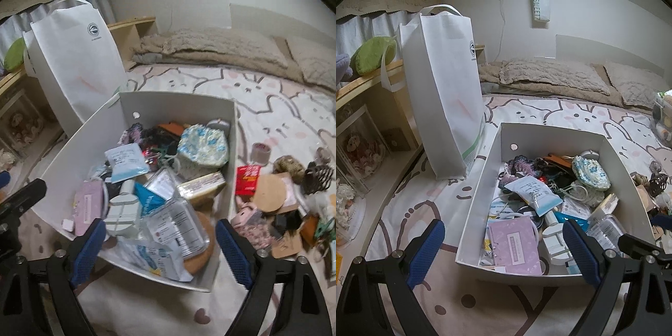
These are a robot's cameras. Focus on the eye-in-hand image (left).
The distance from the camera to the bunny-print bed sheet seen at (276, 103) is 42.0 centimeters.
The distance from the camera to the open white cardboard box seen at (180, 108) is 32.5 centimeters.
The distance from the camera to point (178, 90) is 51.7 centimeters.
